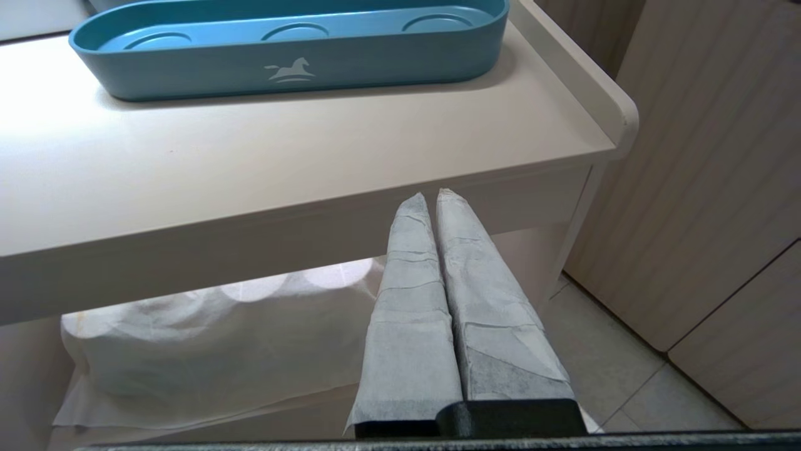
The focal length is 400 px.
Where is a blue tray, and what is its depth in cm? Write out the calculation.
Position in the image: (173, 49)
Edges: (79, 54), (504, 29)
Apparent span = √((504 − 79)² + (54 − 29)²) = 426 px
True span ≈ 39.6 cm
Distance from the camera = focal length × true span / apparent span = 400 × 39.6 / 426 = 37.2 cm
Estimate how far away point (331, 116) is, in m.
0.367
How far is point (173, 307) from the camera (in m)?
0.603
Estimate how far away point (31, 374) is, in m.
0.631
